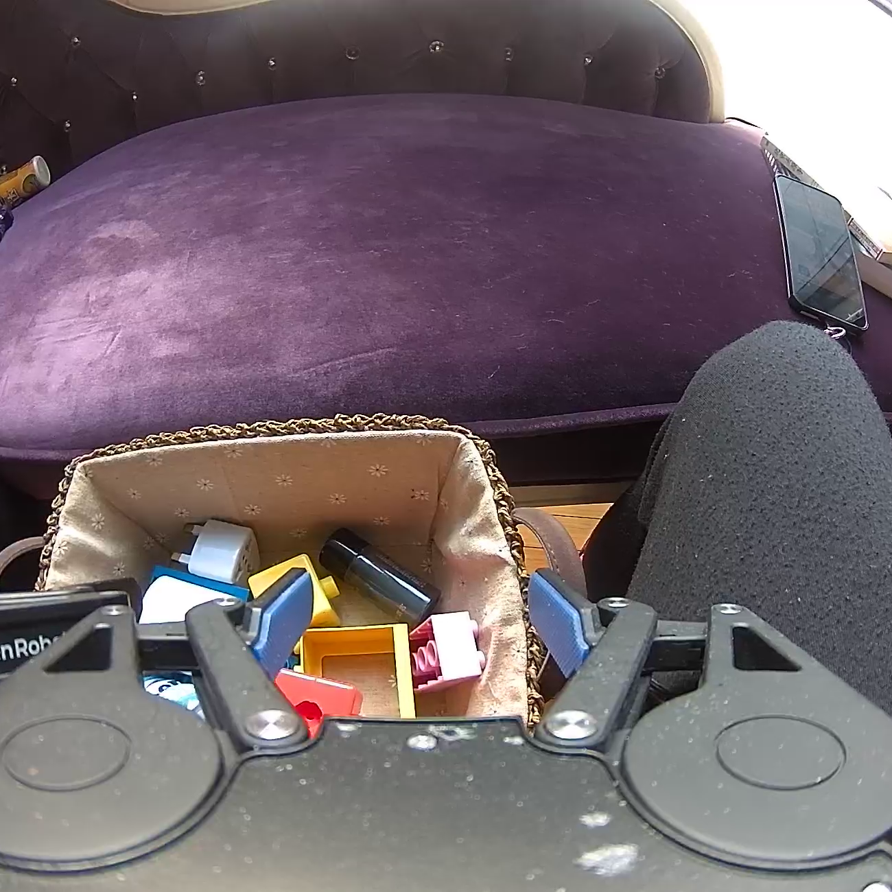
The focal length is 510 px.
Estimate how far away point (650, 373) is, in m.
0.26
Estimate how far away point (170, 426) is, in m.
0.25
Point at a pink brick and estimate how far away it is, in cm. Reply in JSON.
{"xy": [450, 649], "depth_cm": 21.4}
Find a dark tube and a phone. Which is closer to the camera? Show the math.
Dark tube: at (378, 573), depth ≈ 26.3 cm
Phone: at (820, 253), depth ≈ 29.8 cm
Compare the depths: 26.3 < 29.8
Closer: dark tube
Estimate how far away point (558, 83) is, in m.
0.49
